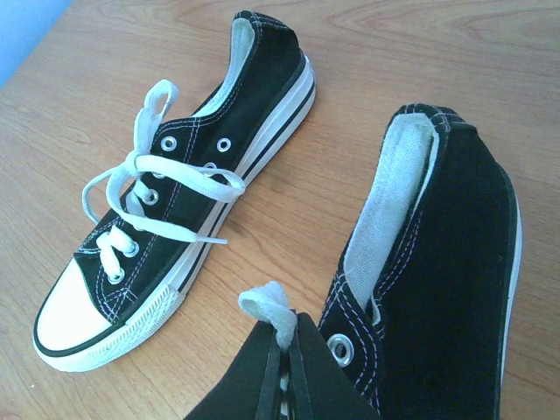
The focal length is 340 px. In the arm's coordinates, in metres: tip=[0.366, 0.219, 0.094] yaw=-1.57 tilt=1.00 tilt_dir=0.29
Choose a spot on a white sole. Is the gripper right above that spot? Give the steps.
White sole: at (164, 301)
Going straight down, the gripper lands at: (284, 330)
Error right in the picture ≈ -0.107 m
Error up in the picture ≈ 0.031 m
Picture right, in the arm's axes = (cos(yaw), sin(yaw)) = (cos(-1.57), sin(-1.57)) = (0.001, -1.000)
Picture up, in the arm's axes = (-sin(yaw), cos(yaw)) = (1.000, 0.001)
Move = error right × picture right + error up × picture up = -0.107 × (0.001, -1.000) + 0.031 × (1.000, 0.001) = (0.031, 0.107) m
Target = tip + move = (0.366, 0.219) + (0.031, 0.107) = (0.397, 0.326) m
Length of the move = √(0.031² + 0.107²) = 0.111 m
Lined up (within 0.02 m)? 0.111 ≥ 0.02, so no
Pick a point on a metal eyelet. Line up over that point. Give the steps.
Metal eyelet: at (339, 343)
Going straight down, the gripper lands at: (284, 330)
Error right in the picture ≈ 0.010 m
Error up in the picture ≈ -0.002 m
Picture right, in the arm's axes = (cos(yaw), sin(yaw)) = (cos(-1.57), sin(-1.57)) = (0.001, -1.000)
Picture up, in the arm's axes = (-sin(yaw), cos(yaw)) = (1.000, 0.001)
Move = error right × picture right + error up × picture up = 0.010 × (0.001, -1.000) + (-0.002) × (1.000, 0.001) = (-0.002, -0.010) m
Target = tip + move = (0.366, 0.219) + (-0.002, -0.010) = (0.364, 0.209) m
Length of the move = √((-0.002)² + (-0.010)²) = 0.010 m
Lined up already (within 0.02 m)? 0.010 < 0.02, so yes
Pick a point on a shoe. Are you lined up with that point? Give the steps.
Shoe: at (135, 267)
Going straight down, the gripper lands at: (284, 330)
Error right in the picture ≈ -0.116 m
Error up in the picture ≈ 0.047 m
Picture right, in the arm's axes = (cos(yaw), sin(yaw)) = (cos(-1.57), sin(-1.57)) = (0.001, -1.000)
Picture up, in the arm's axes = (-sin(yaw), cos(yaw)) = (1.000, 0.001)
Move = error right × picture right + error up × picture up = -0.116 × (0.001, -1.000) + 0.047 × (1.000, 0.001) = (0.047, 0.116) m
Target = tip + move = (0.366, 0.219) + (0.047, 0.116) = (0.413, 0.335) m
Length of the move = √(0.047² + 0.116²) = 0.125 m
Lined up (within 0.02 m)? 0.125 ≥ 0.02, so no
